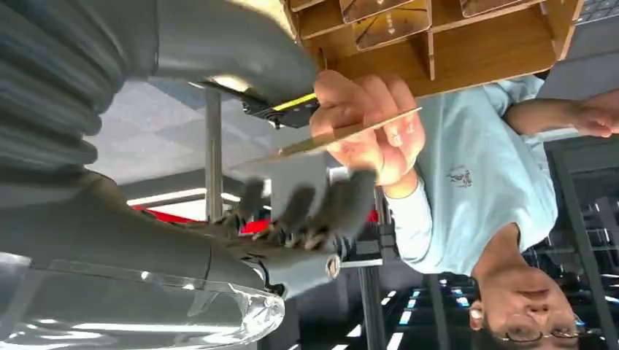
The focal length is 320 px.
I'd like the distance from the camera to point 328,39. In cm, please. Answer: Approximately 30.3cm.
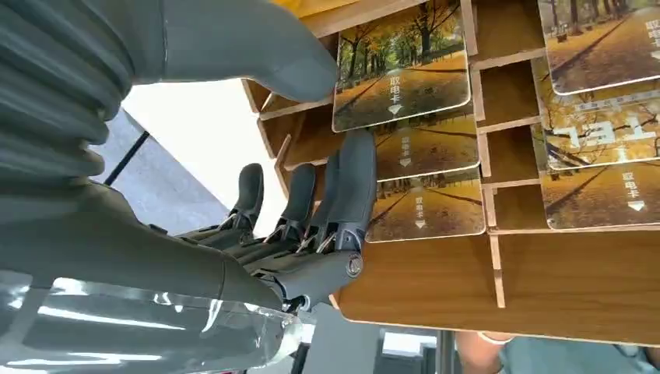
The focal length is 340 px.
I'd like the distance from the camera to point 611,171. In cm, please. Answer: Approximately 12.7cm.
